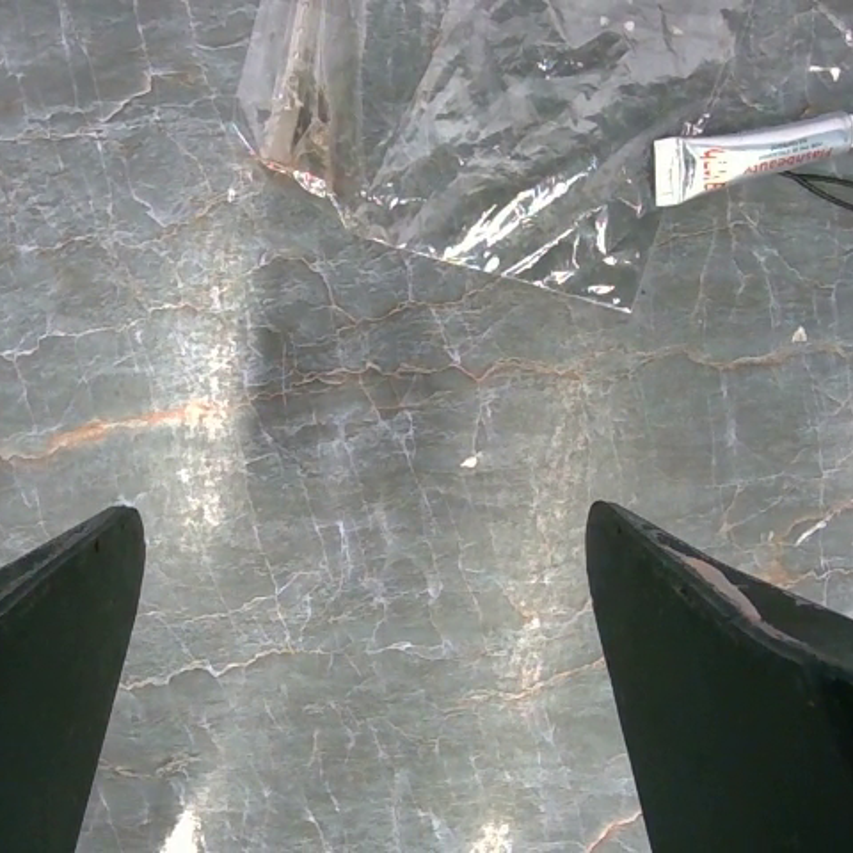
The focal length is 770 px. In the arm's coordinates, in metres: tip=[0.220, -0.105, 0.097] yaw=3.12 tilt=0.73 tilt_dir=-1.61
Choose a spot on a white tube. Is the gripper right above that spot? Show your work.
White tube: pixel (701, 164)
Going straight down, the gripper lands at: (360, 445)
Offset right in the image: about 0.097 m
Offset up in the image: about 0.082 m
Image right, in the arm's axes = (cos(yaw), sin(yaw)) = (cos(3.12), sin(3.12)) = (-1.000, 0.022)
Image up, in the arm's axes = (-sin(yaw), cos(yaw)) = (-0.022, -1.000)
Move = offset right * image right + offset up * image up = 0.097 * (-1.000, 0.022) + 0.082 * (-0.022, -1.000) = (-0.099, -0.080) m
Goal = tip + move = (0.220, -0.105) + (-0.099, -0.080) = (0.121, -0.185) m
Distance to move = sqrt((-0.099)^2 + (-0.080)^2) = 0.127 m
Lined up (within 0.02 m)? 0.127 >= 0.02, so no
